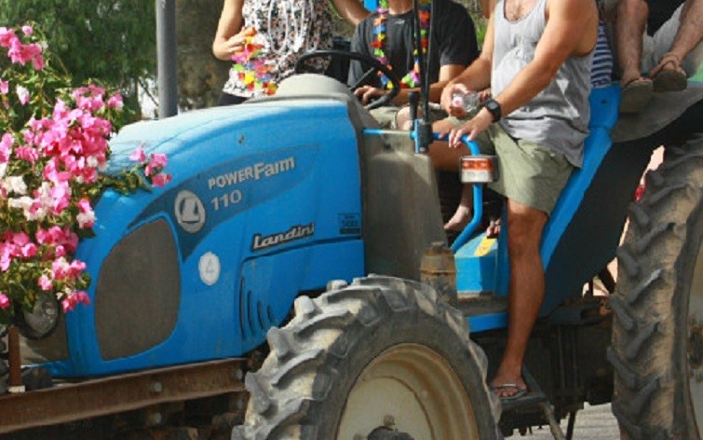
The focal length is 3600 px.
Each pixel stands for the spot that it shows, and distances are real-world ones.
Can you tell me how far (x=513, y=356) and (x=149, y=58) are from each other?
206ft

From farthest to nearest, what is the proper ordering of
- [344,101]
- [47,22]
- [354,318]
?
[47,22] → [344,101] → [354,318]

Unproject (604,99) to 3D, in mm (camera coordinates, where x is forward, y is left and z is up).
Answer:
(14315, -1007, 479)

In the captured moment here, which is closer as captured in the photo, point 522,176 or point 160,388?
point 160,388

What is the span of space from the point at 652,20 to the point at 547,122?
8.79 ft

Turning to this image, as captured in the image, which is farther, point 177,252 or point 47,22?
point 47,22

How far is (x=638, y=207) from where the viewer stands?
13.9m

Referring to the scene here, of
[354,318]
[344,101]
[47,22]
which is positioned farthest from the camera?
[47,22]

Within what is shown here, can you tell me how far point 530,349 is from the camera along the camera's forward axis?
14.3m

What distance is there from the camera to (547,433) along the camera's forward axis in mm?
23021

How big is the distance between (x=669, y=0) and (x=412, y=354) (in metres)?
4.94

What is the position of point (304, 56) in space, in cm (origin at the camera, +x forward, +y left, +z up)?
(1380, 18, 63)

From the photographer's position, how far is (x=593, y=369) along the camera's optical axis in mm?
14728

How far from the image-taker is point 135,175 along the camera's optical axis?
1110cm

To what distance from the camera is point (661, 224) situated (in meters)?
13.7

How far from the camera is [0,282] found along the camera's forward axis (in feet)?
33.9

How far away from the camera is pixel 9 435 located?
35.9ft

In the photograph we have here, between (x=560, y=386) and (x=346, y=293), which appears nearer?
(x=346, y=293)

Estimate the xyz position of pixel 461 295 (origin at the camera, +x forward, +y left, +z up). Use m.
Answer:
(13.41, -0.41, -0.28)

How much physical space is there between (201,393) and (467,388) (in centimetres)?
90

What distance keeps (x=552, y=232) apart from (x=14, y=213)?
3547 mm

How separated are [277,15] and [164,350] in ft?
12.5

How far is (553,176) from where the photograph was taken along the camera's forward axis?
13.4 metres
